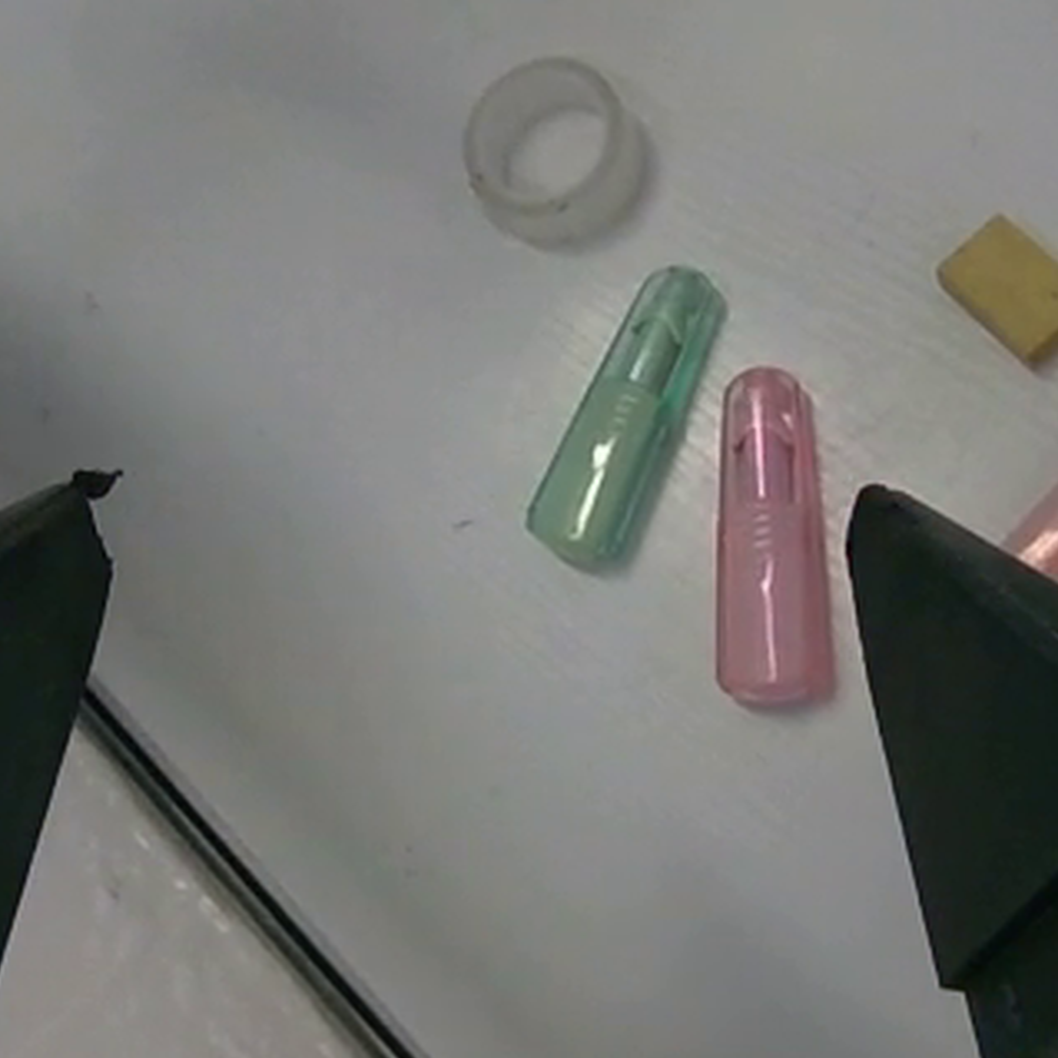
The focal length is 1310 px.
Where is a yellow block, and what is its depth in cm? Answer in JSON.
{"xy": [1016, 286], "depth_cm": 31.9}
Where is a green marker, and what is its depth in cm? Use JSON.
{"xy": [618, 426], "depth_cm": 34.6}
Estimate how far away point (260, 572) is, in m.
0.385
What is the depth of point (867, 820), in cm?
30.5
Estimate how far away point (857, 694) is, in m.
0.314
